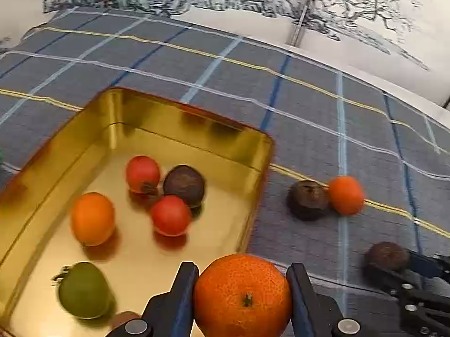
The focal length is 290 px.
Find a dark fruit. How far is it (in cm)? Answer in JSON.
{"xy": [307, 196], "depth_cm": 26.3}
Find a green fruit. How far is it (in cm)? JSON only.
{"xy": [84, 294], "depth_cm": 15.7}
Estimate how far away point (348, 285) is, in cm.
23.9
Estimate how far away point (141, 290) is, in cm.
19.9
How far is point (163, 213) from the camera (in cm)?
21.1
